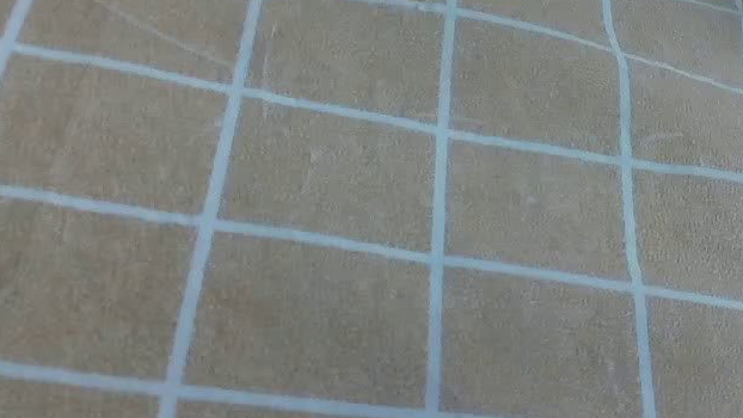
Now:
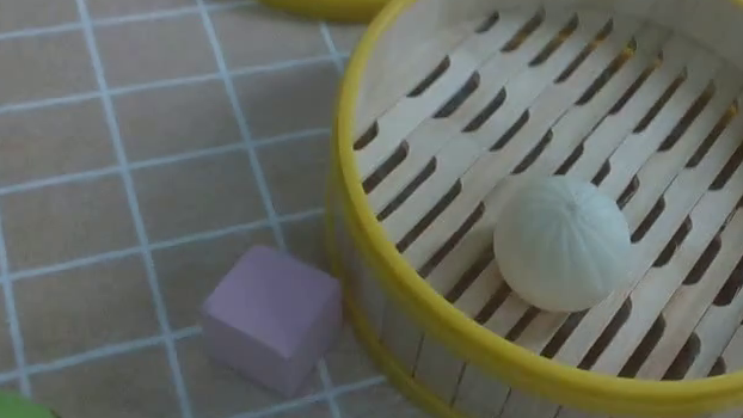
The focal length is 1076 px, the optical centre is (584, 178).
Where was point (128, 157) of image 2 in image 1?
out of view
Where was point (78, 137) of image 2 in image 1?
out of view
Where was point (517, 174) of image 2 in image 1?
out of view
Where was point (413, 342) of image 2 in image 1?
out of view
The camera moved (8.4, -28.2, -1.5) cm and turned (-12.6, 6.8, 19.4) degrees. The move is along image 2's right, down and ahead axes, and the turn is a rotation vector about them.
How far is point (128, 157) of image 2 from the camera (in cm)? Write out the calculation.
Same point in image 1: out of view, so can't triangulate
Depth ≈ 43.0 cm
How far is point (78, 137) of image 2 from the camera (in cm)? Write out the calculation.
Same point in image 1: out of view, so can't triangulate
Depth ≈ 42.9 cm
